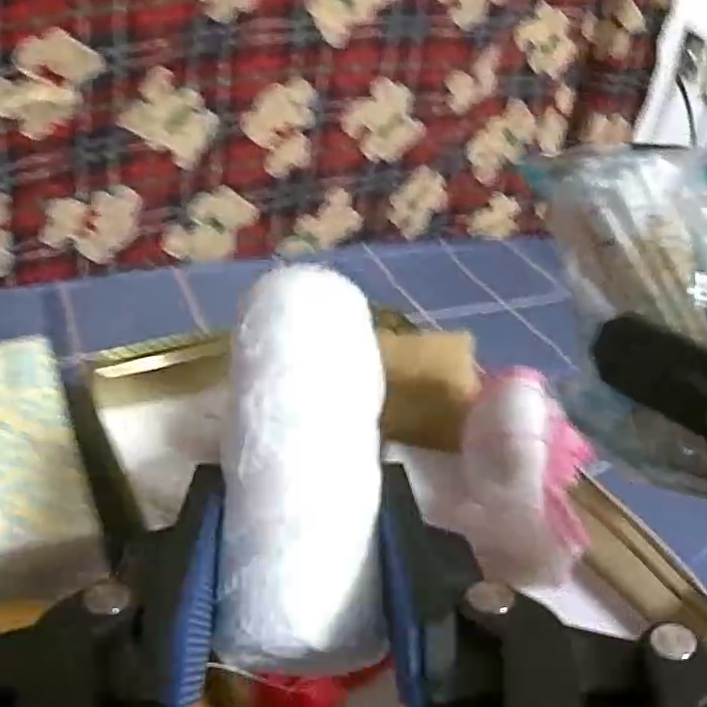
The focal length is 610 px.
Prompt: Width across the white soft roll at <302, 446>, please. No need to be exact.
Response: Measured across, the white soft roll at <302, 446> comes to 28 mm.

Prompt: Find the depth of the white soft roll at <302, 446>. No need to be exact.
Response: Along the camera's viewing axis, the white soft roll at <302, 446> is 105 mm out.

